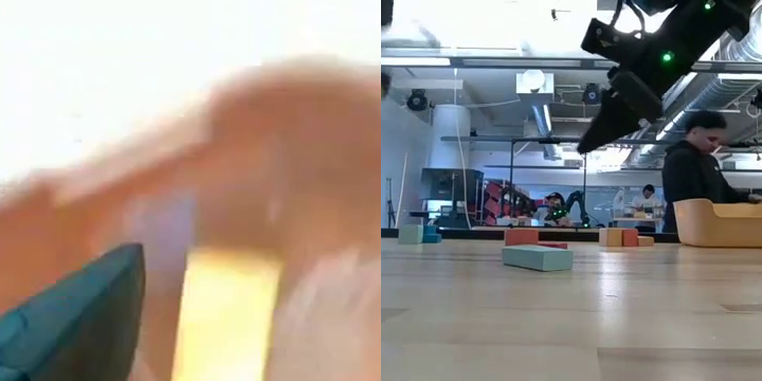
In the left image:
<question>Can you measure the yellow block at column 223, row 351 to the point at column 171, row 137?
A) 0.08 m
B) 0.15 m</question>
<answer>A</answer>
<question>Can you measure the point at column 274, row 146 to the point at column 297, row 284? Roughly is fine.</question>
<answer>0.05 m.</answer>
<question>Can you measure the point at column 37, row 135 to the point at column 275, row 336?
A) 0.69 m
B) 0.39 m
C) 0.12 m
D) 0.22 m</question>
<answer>C</answer>
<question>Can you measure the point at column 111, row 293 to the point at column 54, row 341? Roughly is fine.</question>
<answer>0.02 m.</answer>
